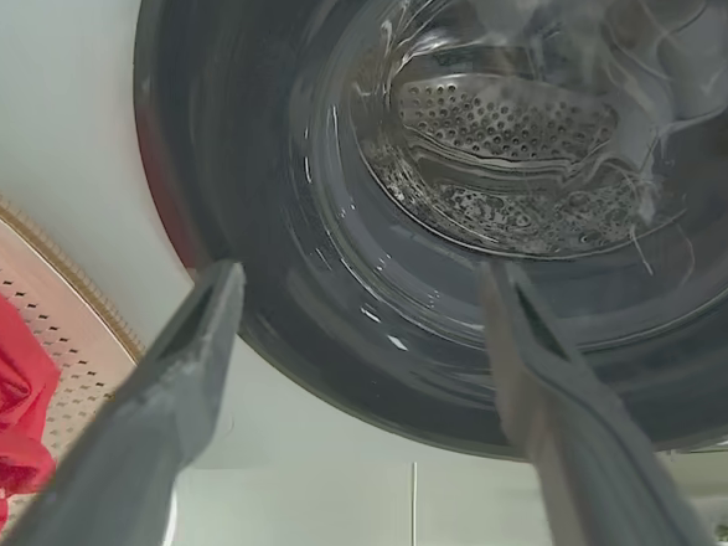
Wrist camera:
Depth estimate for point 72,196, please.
Somewhere near 423 millimeters.
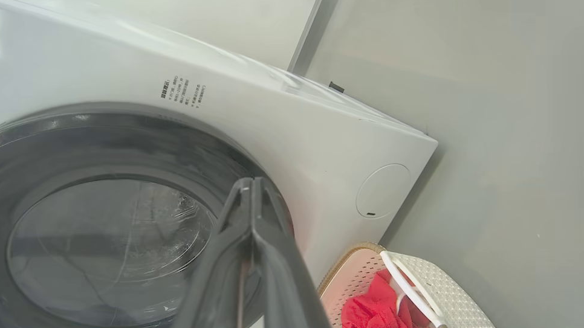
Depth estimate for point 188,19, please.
Somewhere near 823 millimeters.
